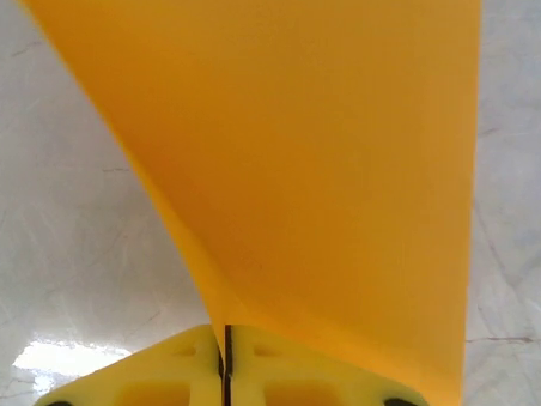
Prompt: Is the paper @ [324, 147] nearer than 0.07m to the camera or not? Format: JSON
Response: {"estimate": false}

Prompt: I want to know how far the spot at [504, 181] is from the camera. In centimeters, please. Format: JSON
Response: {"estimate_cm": 12.5}

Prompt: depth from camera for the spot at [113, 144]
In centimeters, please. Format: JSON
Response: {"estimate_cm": 10.5}

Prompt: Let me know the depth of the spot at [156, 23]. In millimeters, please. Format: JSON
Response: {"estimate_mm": 99}

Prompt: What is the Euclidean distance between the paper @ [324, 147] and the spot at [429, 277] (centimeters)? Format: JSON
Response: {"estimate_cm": 4.3}

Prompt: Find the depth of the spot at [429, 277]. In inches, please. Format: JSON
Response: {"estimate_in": 4.9}

